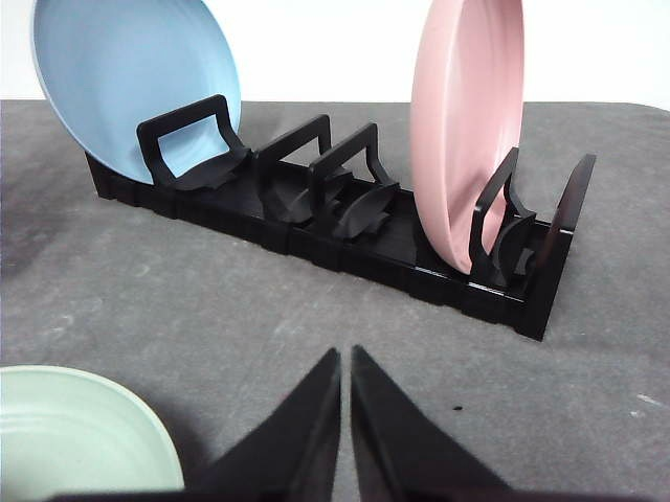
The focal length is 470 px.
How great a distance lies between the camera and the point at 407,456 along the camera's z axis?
0.066m

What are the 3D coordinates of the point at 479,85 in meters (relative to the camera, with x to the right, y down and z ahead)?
(0.101, -0.123, 0.354)

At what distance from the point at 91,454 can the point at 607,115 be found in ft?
2.274

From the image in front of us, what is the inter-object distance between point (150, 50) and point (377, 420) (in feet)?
1.525

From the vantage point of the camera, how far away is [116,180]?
42.3 cm

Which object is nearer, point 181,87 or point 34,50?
point 34,50

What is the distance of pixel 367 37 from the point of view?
25.78 inches

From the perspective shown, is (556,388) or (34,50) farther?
(34,50)

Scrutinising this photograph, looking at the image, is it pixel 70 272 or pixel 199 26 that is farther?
pixel 199 26

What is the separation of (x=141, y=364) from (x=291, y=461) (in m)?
0.241

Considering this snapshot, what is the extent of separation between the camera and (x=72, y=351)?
0.929 ft

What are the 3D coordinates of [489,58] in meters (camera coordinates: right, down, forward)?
(0.108, -0.142, 0.353)

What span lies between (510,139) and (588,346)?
0.184 meters

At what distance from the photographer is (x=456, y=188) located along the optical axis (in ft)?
1.167

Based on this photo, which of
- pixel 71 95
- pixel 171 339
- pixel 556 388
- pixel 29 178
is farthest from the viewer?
pixel 29 178

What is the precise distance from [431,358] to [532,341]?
0.066m

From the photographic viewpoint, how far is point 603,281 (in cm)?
34.2

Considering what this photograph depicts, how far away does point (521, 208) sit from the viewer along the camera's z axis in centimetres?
38.9

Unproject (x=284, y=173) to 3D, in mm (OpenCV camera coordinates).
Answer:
(-59, -76, 467)

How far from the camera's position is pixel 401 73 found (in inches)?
26.77

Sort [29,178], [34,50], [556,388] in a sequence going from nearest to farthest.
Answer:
[556,388], [34,50], [29,178]

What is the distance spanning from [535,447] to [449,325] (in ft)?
0.293

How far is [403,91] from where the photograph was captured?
2.273 ft
